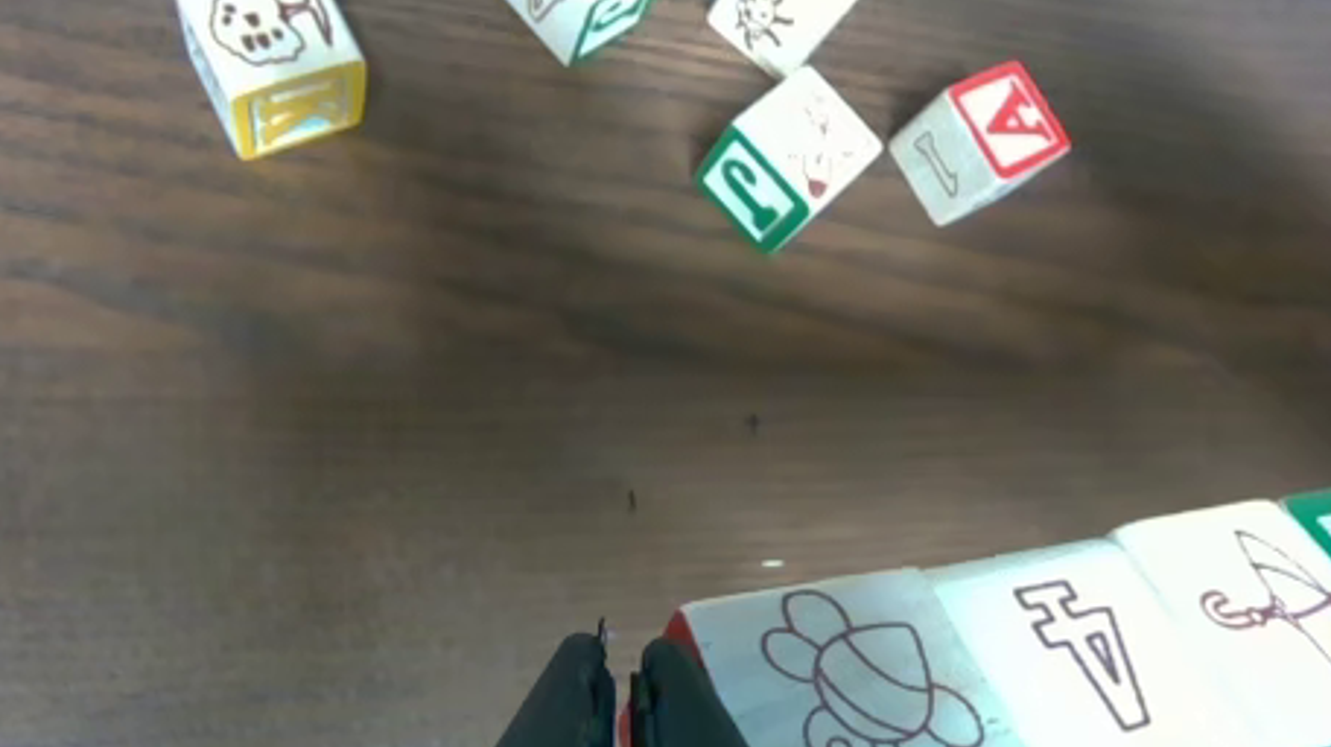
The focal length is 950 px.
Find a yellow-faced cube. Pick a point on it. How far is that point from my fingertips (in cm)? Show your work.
Where the fingertips would meet: at (620, 689), depth ~ 9.5 cm
Yellow-faced cube: at (275, 51), depth ~ 19.9 cm
Forward = object depth - fingertip depth = 19.9 - 9.5 = 10.4 cm
Right of the fingertips ~ -7.4 cm
Down from the fingertips ~ -9.8 cm
Total distance = sqrt(forward**2 + right**2 + down**2) = sqrt(10.4**2 + (-7.4)**2 + (-9.8)**2) = 16.1 cm
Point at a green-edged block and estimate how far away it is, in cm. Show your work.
Position in the image: (769, 208)
Opposite edges: (712, 153), (793, 234)
Apparent span = sqrt((793 - 712)**2 + (234 - 153)**2) = 115 px
Real span ~ 2.9 cm
Distance from the camera = focal length * real span / apparent span = 950 * 2.9 / 115 = 24.0 cm
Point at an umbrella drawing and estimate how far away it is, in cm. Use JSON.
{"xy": [1306, 605], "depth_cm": 11.5}
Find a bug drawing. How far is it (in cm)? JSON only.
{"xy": [891, 707], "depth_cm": 9.3}
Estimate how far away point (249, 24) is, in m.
0.20
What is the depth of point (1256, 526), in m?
0.12
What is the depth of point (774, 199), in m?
0.23
